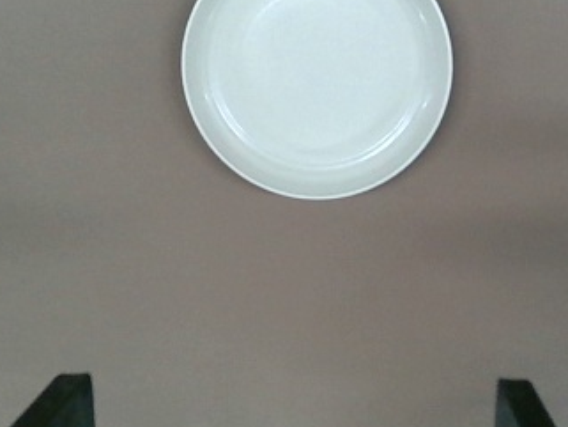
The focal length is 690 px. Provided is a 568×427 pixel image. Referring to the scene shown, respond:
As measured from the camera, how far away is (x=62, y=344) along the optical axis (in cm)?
61.8

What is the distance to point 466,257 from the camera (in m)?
0.562

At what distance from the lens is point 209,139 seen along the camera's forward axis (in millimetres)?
519

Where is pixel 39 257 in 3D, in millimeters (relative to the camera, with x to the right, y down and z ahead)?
(-200, 35, 590)

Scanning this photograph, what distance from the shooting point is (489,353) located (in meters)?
0.591

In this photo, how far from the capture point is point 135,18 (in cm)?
51.4

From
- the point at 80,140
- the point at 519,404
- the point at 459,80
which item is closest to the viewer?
the point at 519,404

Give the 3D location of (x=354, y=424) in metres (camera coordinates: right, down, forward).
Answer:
(0.064, 0.186, 0.626)

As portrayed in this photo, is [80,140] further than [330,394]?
No

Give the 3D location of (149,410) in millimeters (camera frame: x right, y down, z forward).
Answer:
(-117, 171, 635)

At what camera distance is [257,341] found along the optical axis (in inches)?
23.74

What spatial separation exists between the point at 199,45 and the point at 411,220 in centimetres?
21.7

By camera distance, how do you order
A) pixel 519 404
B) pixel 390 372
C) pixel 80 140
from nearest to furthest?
pixel 519 404 < pixel 80 140 < pixel 390 372

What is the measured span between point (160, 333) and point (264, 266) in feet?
0.362

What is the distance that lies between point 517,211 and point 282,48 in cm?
23.0

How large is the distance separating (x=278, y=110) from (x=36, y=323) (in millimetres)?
280

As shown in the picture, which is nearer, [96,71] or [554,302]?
[96,71]

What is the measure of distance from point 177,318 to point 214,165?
0.140 meters

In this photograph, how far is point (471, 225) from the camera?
552 millimetres

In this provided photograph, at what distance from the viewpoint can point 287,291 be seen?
58.5cm

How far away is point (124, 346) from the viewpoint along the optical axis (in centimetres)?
61.4

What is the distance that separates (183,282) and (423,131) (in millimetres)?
236

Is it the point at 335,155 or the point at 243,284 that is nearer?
the point at 335,155
